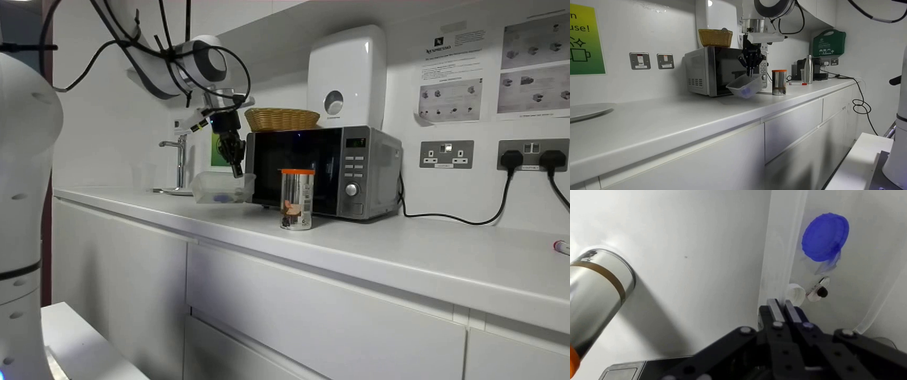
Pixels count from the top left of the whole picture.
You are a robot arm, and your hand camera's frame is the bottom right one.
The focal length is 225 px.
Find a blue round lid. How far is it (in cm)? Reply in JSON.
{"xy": [825, 236], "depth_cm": 22.3}
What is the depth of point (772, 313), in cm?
14.7
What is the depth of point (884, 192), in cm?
20.7
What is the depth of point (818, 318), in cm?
30.0
